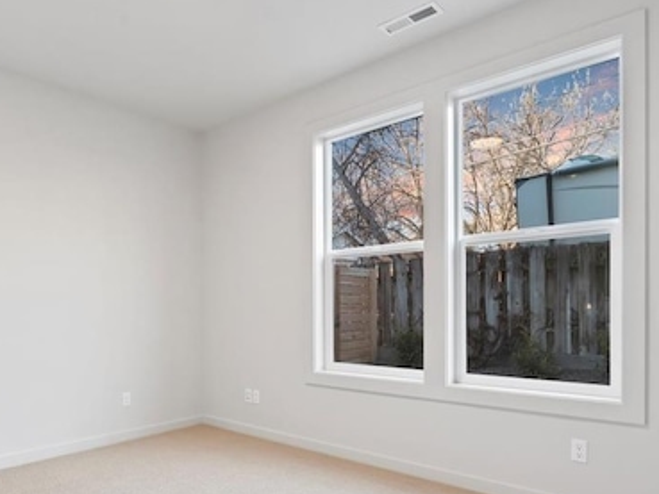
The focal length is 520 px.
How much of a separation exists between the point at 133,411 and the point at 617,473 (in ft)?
11.2

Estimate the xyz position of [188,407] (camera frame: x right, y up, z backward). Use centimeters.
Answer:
(-132, -150, -464)

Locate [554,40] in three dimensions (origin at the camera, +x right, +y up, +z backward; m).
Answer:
(1.18, 1.10, -3.16)

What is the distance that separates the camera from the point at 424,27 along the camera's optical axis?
11.3 ft

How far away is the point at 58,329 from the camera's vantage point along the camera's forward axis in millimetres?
3716

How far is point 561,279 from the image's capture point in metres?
3.15

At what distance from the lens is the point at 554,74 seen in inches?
130

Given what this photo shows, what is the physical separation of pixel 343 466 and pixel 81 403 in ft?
6.77

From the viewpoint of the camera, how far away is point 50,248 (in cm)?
373

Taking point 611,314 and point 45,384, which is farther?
point 45,384

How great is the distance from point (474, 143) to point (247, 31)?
1582 millimetres

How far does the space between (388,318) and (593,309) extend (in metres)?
1.31

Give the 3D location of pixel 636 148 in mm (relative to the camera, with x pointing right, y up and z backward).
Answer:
(1476, 462, -2865)

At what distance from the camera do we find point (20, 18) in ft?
9.81

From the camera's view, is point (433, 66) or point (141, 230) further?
point (141, 230)

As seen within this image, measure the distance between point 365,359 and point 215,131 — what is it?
2.55 m

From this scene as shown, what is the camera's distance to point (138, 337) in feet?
14.1

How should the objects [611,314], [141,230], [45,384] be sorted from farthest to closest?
[141,230] > [45,384] > [611,314]

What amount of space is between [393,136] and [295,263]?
3.92ft

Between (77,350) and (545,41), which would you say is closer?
(545,41)

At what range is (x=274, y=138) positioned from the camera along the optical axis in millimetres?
4459

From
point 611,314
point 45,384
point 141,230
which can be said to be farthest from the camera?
point 141,230

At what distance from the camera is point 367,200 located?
13.3 feet
